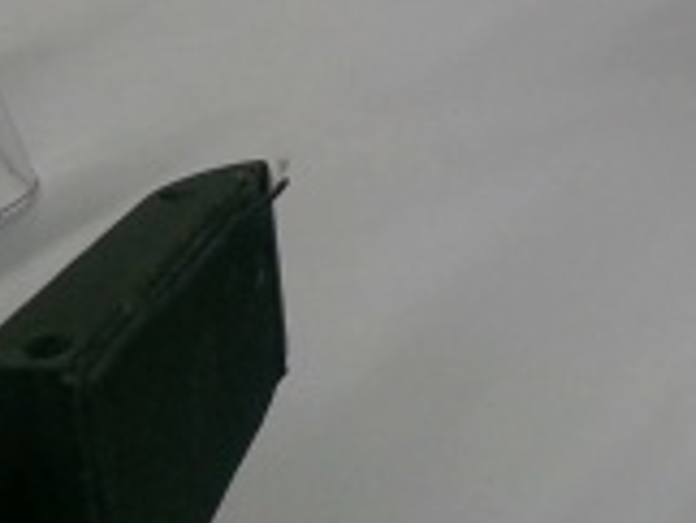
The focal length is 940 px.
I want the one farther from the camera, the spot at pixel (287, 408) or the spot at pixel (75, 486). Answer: The spot at pixel (287, 408)
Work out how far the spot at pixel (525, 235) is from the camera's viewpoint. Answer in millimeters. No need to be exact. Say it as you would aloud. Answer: Two hundred forty-two millimetres
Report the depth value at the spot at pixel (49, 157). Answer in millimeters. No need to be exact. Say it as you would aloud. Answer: Two hundred sixty-six millimetres
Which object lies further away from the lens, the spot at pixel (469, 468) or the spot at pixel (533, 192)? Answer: The spot at pixel (533, 192)
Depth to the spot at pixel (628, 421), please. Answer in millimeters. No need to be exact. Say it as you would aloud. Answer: Two hundred twelve millimetres
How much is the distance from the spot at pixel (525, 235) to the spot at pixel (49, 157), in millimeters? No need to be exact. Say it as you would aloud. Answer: One hundred twenty-six millimetres
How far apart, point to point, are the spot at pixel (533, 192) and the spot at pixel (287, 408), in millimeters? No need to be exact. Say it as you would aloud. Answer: Eighty-six millimetres
